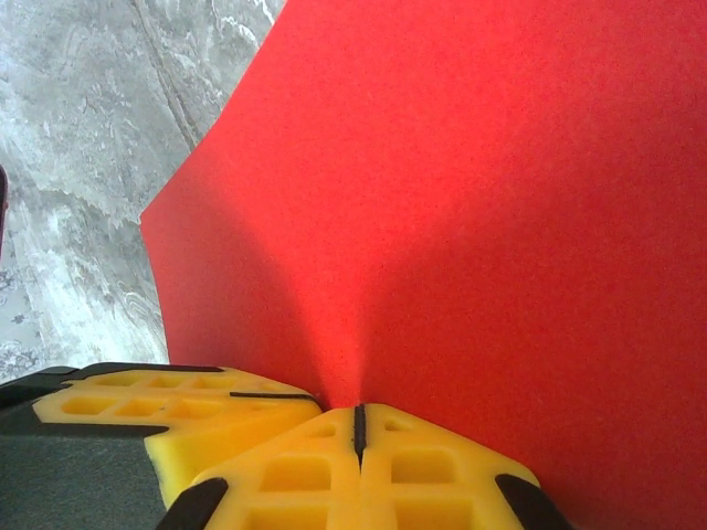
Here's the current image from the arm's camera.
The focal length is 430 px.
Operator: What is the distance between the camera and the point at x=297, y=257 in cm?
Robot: 9.9
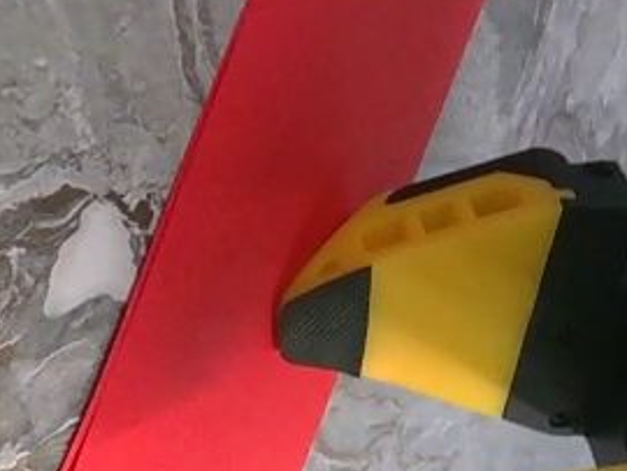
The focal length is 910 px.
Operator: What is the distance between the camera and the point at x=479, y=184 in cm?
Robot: 20.1
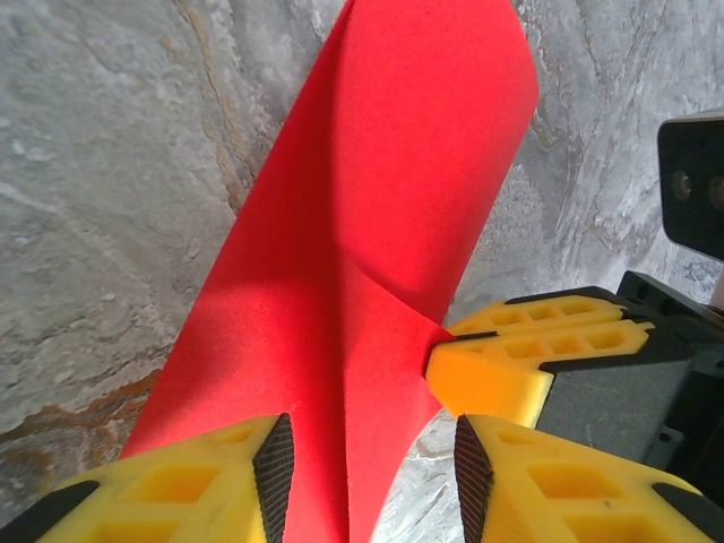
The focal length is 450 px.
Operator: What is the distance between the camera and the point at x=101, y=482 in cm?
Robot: 6.4
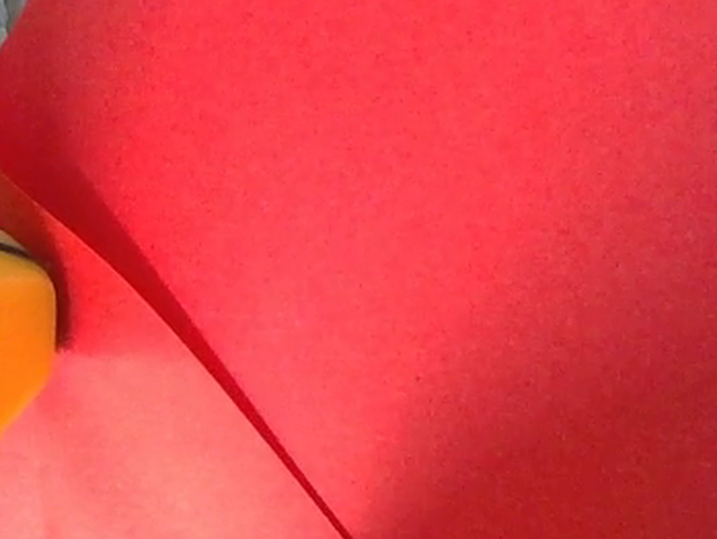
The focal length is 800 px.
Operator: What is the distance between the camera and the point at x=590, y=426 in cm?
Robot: 7.2
